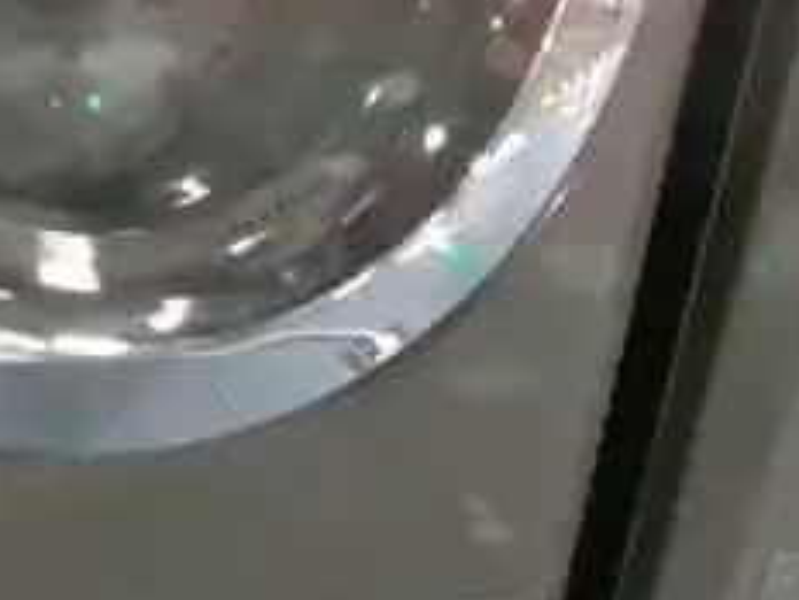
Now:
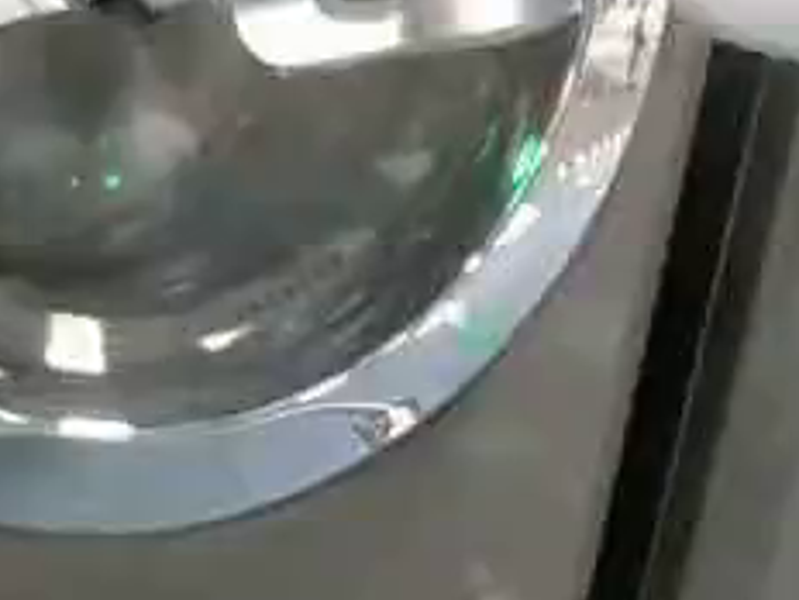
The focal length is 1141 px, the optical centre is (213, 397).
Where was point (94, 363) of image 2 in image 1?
[87, 282]
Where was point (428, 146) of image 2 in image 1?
[418, 67]
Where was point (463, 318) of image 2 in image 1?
[451, 244]
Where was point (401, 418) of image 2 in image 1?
[387, 345]
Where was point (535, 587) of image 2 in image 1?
[527, 519]
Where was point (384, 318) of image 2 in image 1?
[377, 236]
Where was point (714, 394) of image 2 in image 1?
[711, 320]
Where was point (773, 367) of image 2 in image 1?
[771, 292]
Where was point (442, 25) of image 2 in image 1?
moved
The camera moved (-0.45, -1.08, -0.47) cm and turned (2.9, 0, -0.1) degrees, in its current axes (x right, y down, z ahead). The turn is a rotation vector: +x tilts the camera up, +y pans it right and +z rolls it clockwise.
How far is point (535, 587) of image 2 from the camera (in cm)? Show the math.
Match in image 1: (527, 519)
Lens distortion: small
Without the rotation = (527, 519) rotated by (-2.9, 0, 0.1) degrees = (529, 578)
Parallax in y = 578 - 587 = -9 px, too small to triangulate
Depth by eye ≈ 76.1 cm
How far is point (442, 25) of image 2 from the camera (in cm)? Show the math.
Match in image 1: it moved, so can't triangulate
Depth by eye ≈ 34.6 cm
